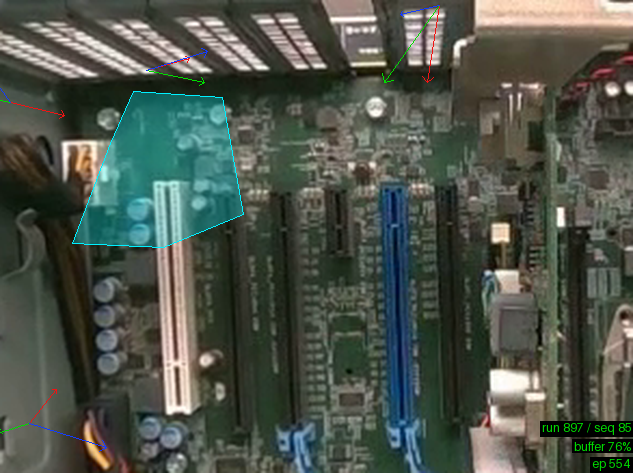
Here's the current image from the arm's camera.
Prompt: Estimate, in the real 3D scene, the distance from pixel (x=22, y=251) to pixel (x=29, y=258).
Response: Just about 1.5 centimeters.

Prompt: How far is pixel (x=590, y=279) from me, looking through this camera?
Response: About 31.3 centimeters.

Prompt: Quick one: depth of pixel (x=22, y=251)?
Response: Maybe 30.2 centimeters.

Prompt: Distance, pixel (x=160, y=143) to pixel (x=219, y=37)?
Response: That's roughly 8.3 centimeters.

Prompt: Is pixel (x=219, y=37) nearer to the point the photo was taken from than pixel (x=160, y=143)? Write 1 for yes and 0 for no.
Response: 1

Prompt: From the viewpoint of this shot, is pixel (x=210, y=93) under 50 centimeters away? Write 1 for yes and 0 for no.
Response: 1

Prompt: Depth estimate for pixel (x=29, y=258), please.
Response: That's 28.9 centimeters.

